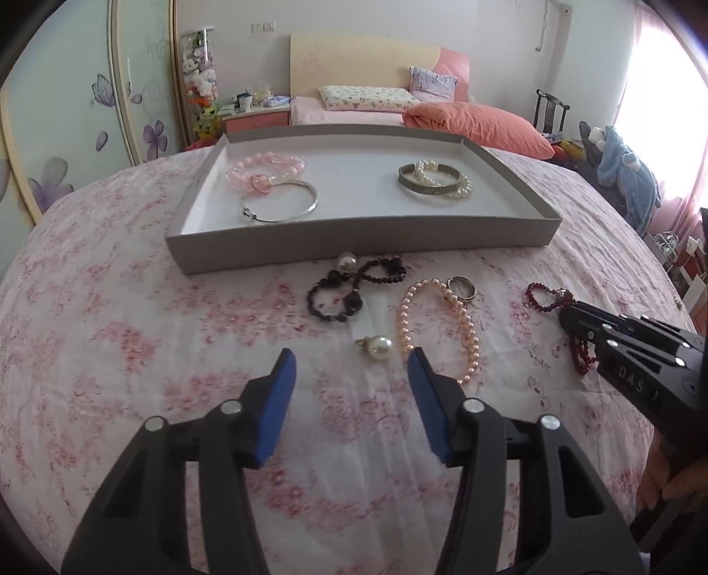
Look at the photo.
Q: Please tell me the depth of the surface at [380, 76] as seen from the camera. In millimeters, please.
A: 1598
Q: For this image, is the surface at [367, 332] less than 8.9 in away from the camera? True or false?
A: True.
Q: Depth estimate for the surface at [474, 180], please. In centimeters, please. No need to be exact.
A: 29
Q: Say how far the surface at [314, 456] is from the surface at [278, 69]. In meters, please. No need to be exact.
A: 2.22
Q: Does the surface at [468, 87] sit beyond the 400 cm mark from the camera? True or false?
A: False.
